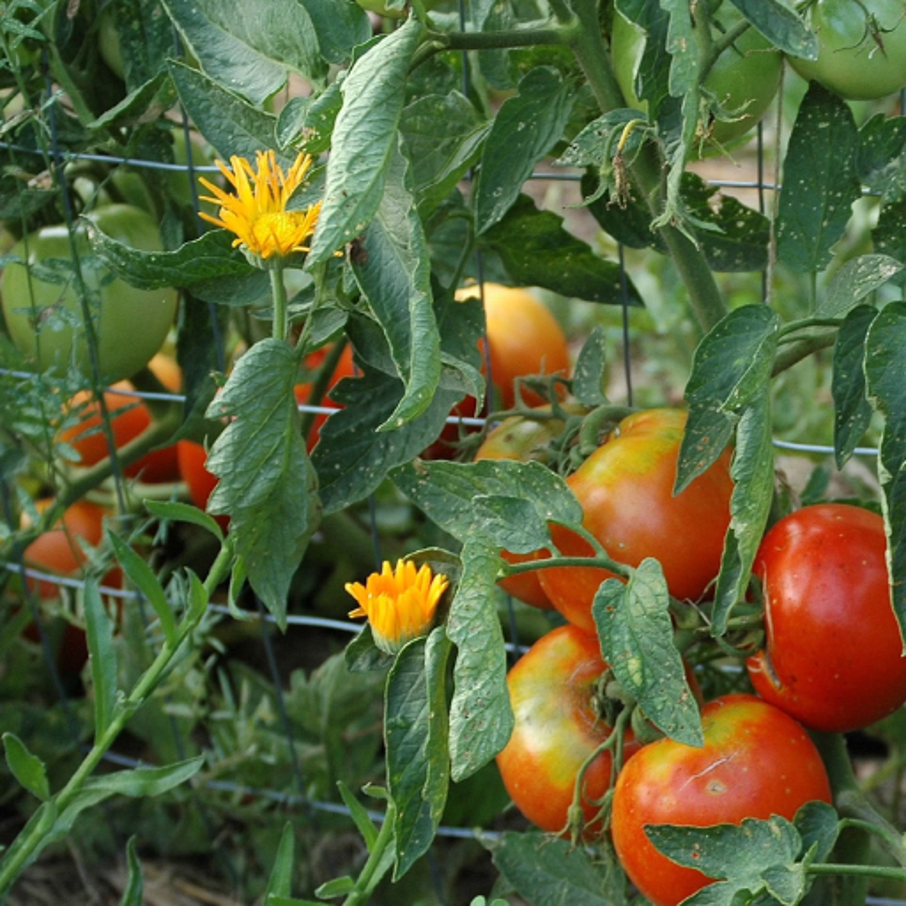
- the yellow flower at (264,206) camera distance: 59 cm
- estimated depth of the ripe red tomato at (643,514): 65 cm
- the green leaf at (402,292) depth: 57 cm
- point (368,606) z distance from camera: 60 cm
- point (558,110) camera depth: 66 cm
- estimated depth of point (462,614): 57 cm
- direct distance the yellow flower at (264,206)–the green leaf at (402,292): 6 cm
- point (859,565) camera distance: 63 cm
